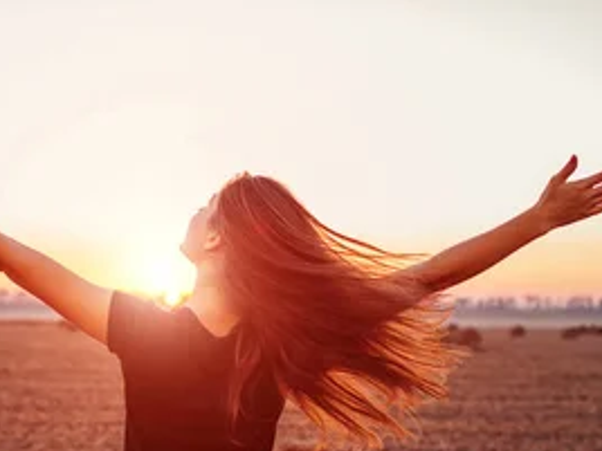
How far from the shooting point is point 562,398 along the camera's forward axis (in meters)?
28.4

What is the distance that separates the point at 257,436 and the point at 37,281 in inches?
25.7

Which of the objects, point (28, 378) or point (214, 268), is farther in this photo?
point (28, 378)

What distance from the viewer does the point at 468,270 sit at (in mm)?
3172

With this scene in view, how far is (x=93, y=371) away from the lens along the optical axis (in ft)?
125

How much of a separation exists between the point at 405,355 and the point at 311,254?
0.55 meters

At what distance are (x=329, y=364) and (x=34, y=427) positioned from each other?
58.5 ft

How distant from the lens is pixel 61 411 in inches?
891

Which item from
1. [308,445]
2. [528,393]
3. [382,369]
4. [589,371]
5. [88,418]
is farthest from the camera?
[589,371]

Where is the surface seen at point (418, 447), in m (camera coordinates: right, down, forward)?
(1.94, 3.67, 17.90)

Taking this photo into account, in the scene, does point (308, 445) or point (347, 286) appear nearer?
point (347, 286)

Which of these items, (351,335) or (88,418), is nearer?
(351,335)

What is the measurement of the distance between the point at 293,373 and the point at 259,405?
0.53ft

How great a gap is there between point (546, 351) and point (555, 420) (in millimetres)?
39296

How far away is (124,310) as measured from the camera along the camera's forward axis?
2.54m

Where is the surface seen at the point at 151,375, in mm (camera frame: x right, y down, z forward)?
(-348, 351, 2494)

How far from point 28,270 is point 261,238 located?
57 centimetres

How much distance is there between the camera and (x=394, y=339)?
3.02 meters

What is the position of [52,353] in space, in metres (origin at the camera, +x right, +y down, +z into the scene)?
(-11.74, 6.06, 50.37)

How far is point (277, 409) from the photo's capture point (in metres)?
2.71

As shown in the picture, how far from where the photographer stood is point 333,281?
272 cm

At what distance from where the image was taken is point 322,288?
2719 mm

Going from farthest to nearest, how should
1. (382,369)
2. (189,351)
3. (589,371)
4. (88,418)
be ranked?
(589,371), (88,418), (382,369), (189,351)
